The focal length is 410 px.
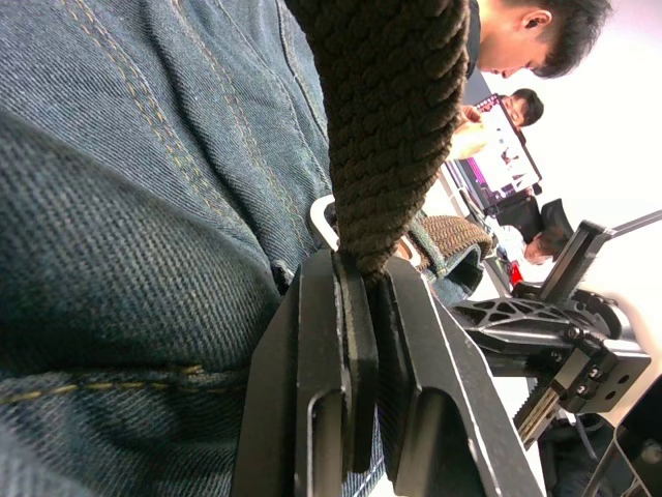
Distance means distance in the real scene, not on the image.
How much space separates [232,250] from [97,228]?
3.0 cm

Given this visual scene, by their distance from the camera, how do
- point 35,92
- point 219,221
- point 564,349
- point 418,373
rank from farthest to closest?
point 564,349 > point 219,221 > point 35,92 > point 418,373

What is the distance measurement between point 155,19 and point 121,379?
0.11 m

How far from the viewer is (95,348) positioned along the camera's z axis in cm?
6.2

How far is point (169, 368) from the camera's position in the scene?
0.226 ft

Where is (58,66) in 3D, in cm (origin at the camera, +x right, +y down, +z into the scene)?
(-6.0, -4.0, 8.9)

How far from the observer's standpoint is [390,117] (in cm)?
6.5

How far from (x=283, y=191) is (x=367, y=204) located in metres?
0.07

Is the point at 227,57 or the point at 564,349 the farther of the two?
the point at 564,349

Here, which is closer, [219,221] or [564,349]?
[219,221]

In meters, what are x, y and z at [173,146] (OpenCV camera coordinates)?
(-0.041, -0.027, 0.107)

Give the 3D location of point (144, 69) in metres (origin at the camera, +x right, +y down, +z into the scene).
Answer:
(-0.051, -0.049, 0.111)

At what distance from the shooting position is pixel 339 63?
6.5 cm

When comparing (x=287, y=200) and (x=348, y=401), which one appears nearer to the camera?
(x=348, y=401)

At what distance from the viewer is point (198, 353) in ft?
0.23

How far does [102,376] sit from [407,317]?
49 millimetres

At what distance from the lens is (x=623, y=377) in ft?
0.56

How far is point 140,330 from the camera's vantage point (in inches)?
2.54

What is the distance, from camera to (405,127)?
64mm

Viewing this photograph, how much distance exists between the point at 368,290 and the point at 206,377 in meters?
0.03

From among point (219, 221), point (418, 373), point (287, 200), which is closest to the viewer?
point (418, 373)

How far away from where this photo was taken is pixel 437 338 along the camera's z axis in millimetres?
65
